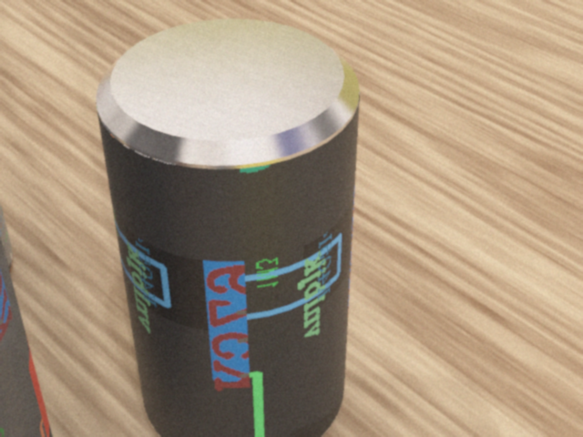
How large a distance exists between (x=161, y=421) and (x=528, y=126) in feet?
0.767

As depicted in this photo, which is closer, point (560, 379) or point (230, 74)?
point (230, 74)

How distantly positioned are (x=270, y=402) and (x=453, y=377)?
0.079 meters

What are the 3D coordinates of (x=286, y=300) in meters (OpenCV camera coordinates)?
(-0.001, 0.021, 0.243)

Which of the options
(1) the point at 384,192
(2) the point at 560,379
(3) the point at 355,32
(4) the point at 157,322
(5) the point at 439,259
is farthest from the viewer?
(3) the point at 355,32

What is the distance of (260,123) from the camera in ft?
0.712

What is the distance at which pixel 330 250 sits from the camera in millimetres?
244

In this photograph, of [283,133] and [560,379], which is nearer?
[283,133]

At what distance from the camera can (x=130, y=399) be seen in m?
0.310

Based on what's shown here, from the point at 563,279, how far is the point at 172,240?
7.16 inches

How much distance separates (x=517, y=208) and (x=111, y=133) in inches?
8.41

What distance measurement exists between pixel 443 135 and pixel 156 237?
0.738 feet

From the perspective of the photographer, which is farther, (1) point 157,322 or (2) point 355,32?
(2) point 355,32

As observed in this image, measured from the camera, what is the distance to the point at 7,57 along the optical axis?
0.481 m

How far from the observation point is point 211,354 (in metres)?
0.252

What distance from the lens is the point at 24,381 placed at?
22.4 cm

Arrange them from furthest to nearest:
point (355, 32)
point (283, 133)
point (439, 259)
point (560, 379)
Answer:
point (355, 32) > point (439, 259) > point (560, 379) > point (283, 133)

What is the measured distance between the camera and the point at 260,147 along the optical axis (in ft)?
0.697

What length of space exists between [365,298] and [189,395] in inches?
3.94

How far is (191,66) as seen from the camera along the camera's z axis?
236 millimetres

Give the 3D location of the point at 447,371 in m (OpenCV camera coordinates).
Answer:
(0.053, 0.052, 0.319)

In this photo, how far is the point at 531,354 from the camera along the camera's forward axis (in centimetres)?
32.5

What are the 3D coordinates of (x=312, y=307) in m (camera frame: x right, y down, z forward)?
(0.006, 0.024, 0.251)
